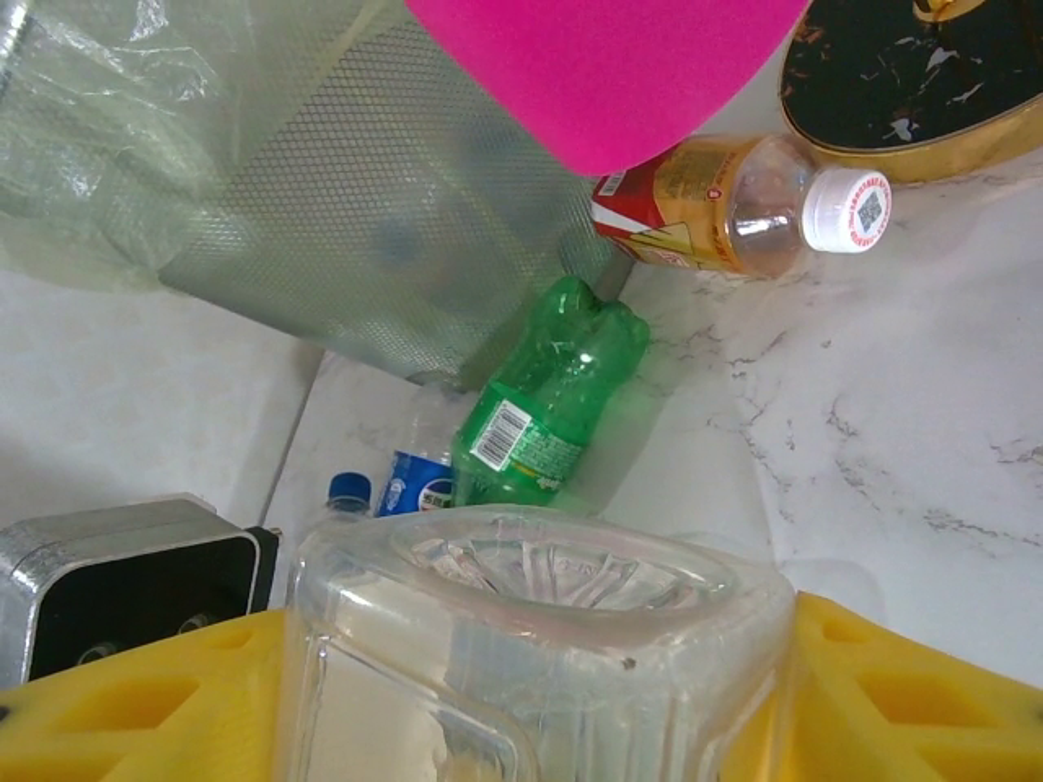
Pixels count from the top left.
Prompt: Which side of the green bottle @ (527, 432), left or right from the camera's view, can a gripper come in from sideways with no risk of bumping the squarish bottle @ (726, 204)?
Response: Left

Prompt: If this image were projected onto a thin screen and watched from in front of the screen, would the green bottle @ (527, 432) appear to the right or left of the squarish bottle @ (726, 204)?
Response: Left

